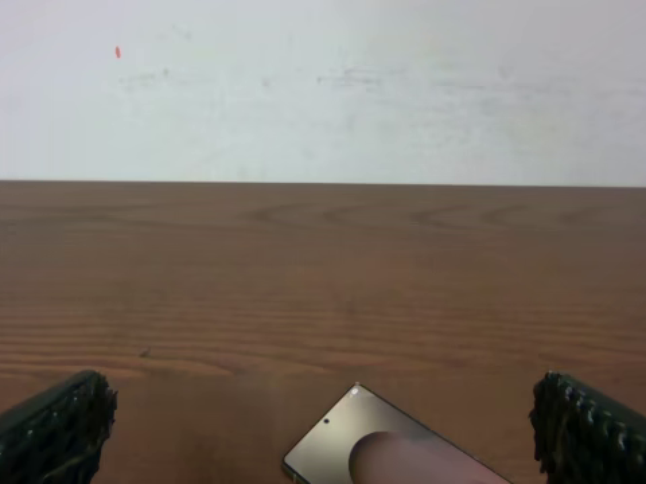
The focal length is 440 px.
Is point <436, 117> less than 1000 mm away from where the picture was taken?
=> Yes
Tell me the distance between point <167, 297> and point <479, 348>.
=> 270 mm
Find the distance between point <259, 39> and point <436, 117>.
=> 253 mm
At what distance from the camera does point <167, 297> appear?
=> 390 mm
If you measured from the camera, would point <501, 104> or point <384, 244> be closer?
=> Point <384, 244>
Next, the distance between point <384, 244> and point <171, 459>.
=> 307 mm
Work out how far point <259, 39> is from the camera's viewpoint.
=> 524 mm
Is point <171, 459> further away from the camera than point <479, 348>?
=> No
